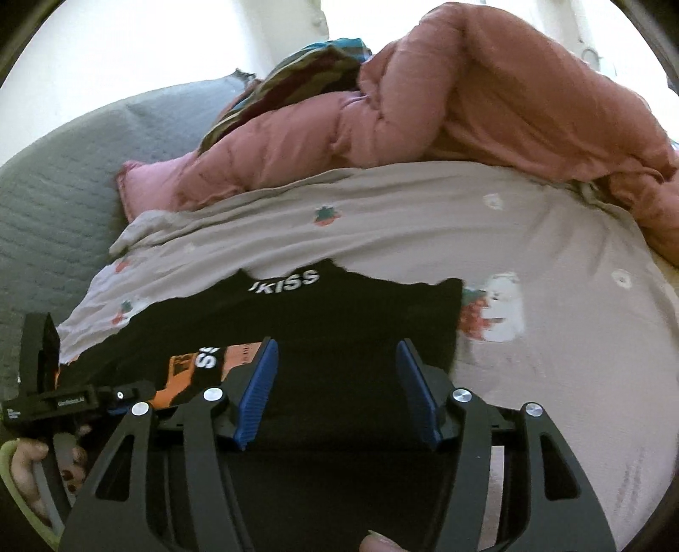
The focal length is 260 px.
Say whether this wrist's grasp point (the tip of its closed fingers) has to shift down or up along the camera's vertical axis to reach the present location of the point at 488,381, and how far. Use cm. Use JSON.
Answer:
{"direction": "down", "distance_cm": 4.9}

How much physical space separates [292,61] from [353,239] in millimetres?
494

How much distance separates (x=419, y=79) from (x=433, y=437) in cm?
49.9

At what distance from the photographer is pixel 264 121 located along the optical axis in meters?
0.511

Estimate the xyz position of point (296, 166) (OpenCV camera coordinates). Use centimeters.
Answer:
(-8.6, -23.7, 50.6)

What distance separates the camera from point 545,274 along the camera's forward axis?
233 millimetres

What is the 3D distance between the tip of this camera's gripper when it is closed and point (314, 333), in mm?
129

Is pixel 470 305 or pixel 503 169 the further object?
pixel 503 169

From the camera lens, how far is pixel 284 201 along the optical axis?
0.508m

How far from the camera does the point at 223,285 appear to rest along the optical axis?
350mm

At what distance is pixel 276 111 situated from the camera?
20.00 inches

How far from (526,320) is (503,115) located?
1.252 ft

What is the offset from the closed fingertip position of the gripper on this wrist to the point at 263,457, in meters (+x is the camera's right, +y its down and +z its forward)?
(-0.053, 0.089, 0.018)

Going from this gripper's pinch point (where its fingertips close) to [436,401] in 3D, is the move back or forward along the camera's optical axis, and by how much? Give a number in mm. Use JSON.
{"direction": "back", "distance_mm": 54}

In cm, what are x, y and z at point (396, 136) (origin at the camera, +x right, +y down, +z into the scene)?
(10.8, -26.0, 41.3)

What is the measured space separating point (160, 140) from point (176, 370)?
1.053 m

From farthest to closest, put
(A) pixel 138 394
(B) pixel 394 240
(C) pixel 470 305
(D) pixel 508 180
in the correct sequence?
(D) pixel 508 180 > (B) pixel 394 240 > (C) pixel 470 305 > (A) pixel 138 394

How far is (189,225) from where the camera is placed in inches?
22.09

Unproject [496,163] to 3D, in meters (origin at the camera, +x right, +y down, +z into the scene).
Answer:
(0.315, -0.229, 0.408)

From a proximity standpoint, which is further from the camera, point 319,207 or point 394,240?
point 319,207

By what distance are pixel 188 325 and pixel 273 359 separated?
0.258 meters

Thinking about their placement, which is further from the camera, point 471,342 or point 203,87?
point 203,87

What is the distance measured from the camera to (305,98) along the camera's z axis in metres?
0.514

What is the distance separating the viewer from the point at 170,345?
0.923 ft

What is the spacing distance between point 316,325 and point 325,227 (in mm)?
191

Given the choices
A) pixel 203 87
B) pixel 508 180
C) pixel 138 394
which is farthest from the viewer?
pixel 203 87

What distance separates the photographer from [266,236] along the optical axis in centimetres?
42.6
